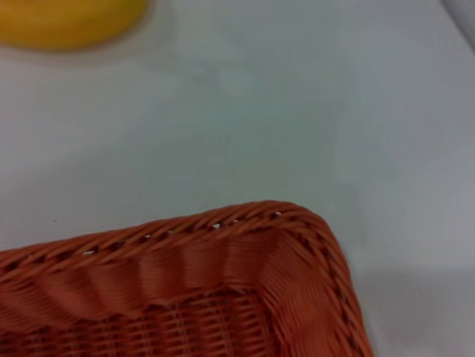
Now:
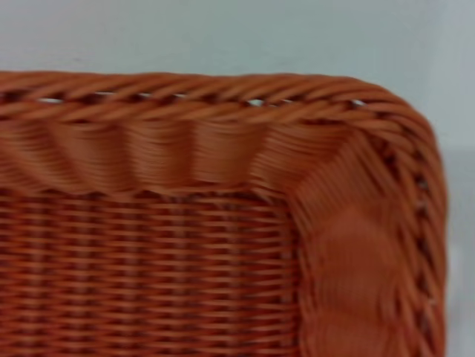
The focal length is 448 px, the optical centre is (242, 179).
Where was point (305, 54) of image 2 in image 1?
[227, 190]
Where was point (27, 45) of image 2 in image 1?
[16, 209]
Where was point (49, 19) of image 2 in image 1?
[33, 188]
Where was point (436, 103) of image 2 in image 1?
[328, 214]
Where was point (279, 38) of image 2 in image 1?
[206, 181]
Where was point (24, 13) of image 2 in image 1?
[14, 186]
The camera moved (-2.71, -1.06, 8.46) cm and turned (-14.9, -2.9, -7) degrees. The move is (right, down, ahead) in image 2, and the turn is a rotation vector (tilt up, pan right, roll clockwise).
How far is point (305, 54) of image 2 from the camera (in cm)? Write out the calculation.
Match in image 1: (227, 190)
Lens distortion: small
Corrected for the turn = (227, 190) rotated by (14.9, 2.9, 7) degrees = (256, 71)
Parallax in x = 256 − 305 = -49 px
Pixels from centre = 256 − 242 = 14 px
Depth = (focal length × move right − pixels from centre × move ahead) / parallax = (448 × (-2.71) − 14 × 8.46) / (-49) = (-1214.08 − 118.44) / (-49) = -1332.52 / (-49) = 27.2 cm
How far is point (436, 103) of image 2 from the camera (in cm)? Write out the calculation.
Match in image 1: (328, 214)
Lens distortion: small
Corrected for the turn = (328, 214) rotated by (14.9, 2.9, 7) degrees = (355, 109)
Parallax in x = 355 − 436 = -81 px
Pixels from centre = 355 − 242 = 113 px
Depth = (focal length × move right − pixels from centre × move ahead) / parallax = (448 × (-2.71) − 113 × 8.46) / (-81) = (-1214.08 − 955.98) / (-81) = -2170.06 / (-81) = 26.8 cm
